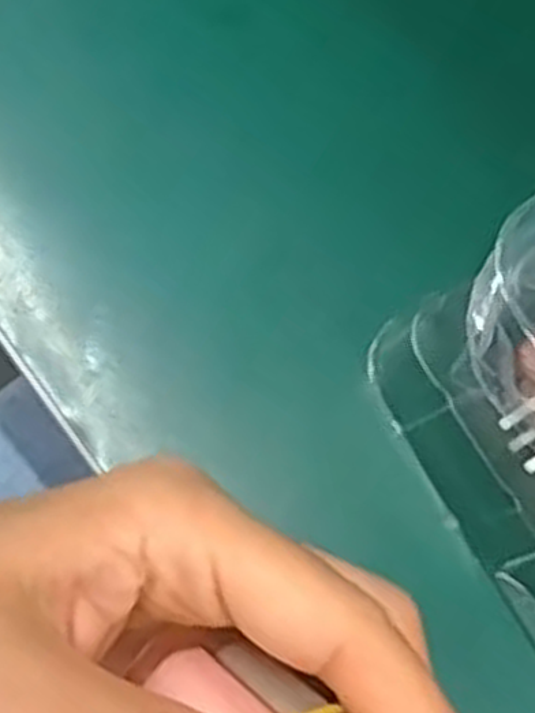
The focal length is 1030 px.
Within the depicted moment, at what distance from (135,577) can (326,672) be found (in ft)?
0.120

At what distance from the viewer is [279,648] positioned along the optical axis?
18.9 centimetres

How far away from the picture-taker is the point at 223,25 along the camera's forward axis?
0.279 meters

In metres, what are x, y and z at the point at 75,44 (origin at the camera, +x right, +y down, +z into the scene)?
(-0.053, -0.086, 0.271)

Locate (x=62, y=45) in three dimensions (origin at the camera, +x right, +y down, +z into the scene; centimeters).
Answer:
(-5.6, -8.5, 27.0)

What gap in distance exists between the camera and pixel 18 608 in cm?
17.8

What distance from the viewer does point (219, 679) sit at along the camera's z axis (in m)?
0.200

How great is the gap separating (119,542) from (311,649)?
0.123 feet

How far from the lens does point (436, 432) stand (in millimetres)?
250

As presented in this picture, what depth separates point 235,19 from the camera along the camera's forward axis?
280 millimetres

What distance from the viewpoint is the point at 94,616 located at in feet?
0.620

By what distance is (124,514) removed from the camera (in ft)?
0.617

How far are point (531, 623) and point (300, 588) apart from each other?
0.273 feet

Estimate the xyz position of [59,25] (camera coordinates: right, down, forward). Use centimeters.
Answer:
(-5.7, -9.1, 27.0)

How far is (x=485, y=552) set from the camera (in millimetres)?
248
